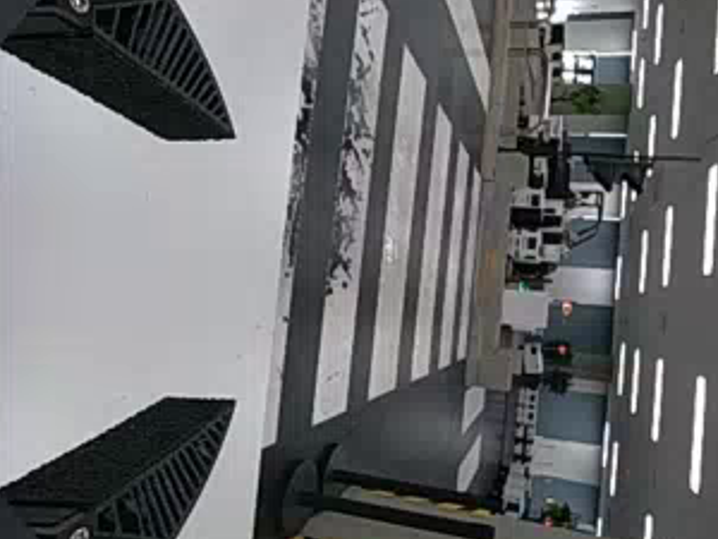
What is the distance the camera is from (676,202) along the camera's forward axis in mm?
7321

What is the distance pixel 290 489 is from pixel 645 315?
8.81 m

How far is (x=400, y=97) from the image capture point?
329.7 cm

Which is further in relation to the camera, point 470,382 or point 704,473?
point 470,382

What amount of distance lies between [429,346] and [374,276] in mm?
1634

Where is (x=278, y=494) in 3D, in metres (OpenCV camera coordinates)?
(-0.331, 0.951, 2.245)

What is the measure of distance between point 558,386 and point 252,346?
13.40 metres

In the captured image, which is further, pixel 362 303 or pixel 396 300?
pixel 396 300

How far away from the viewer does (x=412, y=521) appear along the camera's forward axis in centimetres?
211.5

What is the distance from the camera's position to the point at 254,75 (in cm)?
55.1

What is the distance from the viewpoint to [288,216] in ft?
7.01

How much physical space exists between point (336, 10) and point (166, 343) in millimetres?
2262

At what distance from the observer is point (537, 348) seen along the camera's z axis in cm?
1251.9

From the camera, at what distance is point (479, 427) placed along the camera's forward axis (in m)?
7.95

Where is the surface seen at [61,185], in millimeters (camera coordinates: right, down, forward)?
(-194, -55, 363)

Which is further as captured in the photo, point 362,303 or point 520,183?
point 520,183

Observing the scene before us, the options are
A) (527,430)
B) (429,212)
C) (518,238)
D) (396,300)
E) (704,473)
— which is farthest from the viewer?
(527,430)

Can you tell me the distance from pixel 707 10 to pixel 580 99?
5.04 metres

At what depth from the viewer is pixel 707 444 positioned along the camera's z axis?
16.538 ft

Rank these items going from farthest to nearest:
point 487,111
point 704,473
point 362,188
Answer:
point 487,111, point 704,473, point 362,188

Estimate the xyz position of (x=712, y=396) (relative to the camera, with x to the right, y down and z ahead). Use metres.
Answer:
(3.659, 1.323, 4.998)

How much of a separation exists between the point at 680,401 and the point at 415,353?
4.33 m

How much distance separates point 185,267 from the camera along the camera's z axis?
1.573 ft
